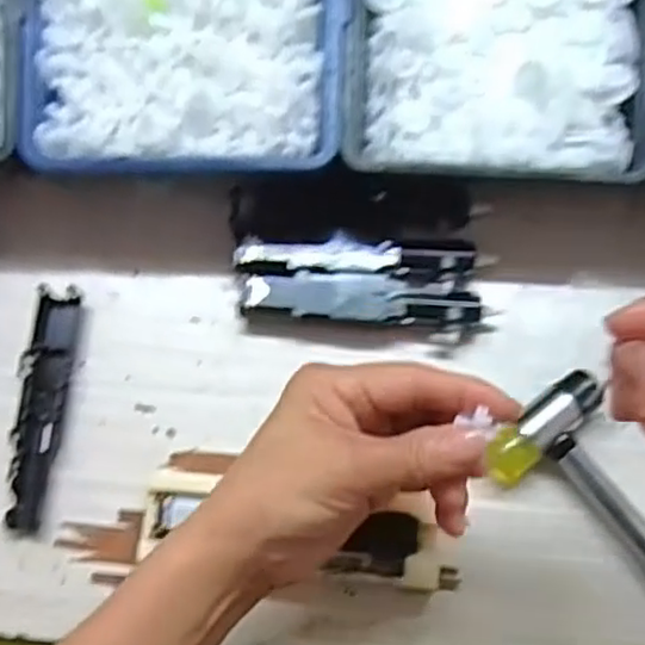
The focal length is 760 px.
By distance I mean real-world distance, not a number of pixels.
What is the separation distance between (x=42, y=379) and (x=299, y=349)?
0.422ft

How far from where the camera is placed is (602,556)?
0.354 metres

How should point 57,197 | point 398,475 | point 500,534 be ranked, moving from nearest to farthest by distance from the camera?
point 398,475 → point 500,534 → point 57,197

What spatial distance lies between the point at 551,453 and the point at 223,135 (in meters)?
0.214

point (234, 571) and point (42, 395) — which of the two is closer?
point (234, 571)

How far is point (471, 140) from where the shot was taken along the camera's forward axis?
0.379 m

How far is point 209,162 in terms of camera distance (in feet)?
1.254

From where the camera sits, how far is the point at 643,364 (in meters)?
0.241

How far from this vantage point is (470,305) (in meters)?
0.386

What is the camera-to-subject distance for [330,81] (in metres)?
0.376

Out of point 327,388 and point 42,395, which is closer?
point 327,388

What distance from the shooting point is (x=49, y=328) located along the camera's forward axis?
396 mm

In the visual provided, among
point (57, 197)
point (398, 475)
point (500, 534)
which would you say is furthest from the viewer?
point (57, 197)

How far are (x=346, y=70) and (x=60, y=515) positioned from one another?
248 millimetres

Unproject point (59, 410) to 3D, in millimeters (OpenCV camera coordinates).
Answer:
(-130, 46, 383)

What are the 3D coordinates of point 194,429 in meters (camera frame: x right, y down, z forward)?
(-0.064, 0.056, 0.386)

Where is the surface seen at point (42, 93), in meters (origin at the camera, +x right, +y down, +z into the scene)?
(-0.127, -0.099, 0.384)

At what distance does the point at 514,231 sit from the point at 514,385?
7.9cm

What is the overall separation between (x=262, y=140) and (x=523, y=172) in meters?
0.121

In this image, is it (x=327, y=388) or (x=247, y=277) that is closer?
(x=327, y=388)

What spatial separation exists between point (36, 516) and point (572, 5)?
350mm

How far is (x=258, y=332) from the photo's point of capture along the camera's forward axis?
0.404 m

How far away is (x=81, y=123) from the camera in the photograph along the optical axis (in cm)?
38.1
